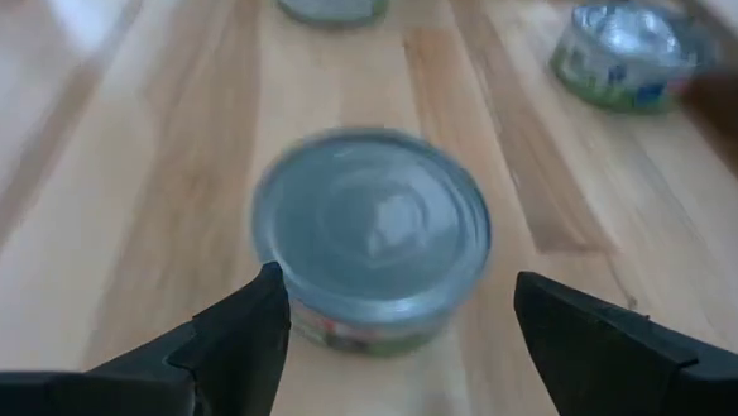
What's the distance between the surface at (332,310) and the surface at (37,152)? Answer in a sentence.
The distance from the surface at (332,310) to the surface at (37,152) is 17.4 cm.
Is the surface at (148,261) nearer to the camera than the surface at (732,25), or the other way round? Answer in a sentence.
In the depth comparison of the surface at (732,25) and the surface at (148,261), the closer one is the surface at (148,261).
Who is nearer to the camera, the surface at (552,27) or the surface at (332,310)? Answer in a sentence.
Of the surface at (552,27) and the surface at (332,310), the camera is closer to the surface at (332,310).
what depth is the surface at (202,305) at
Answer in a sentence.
The surface at (202,305) sits 15.4 cm from the camera.
